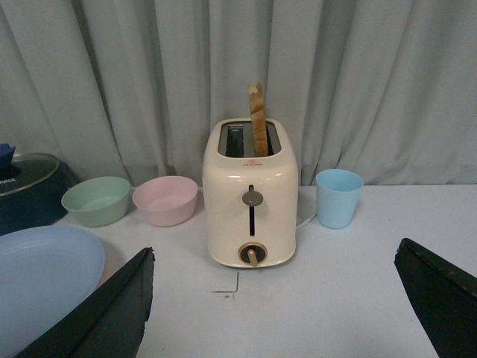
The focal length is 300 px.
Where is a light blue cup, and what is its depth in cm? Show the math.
Location: (330, 214)
Opposite edges: (339, 169), (339, 227)
Apparent size = 227 - 169 = 58 px
True size ≈ 10.1 cm
Depth = focal length × true size / apparent size = 300 × 10.1 / 58 = 52.2 cm
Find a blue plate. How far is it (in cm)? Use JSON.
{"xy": [52, 265], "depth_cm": 44.0}
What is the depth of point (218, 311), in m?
0.370
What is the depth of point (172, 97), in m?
0.505
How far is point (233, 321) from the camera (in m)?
0.358
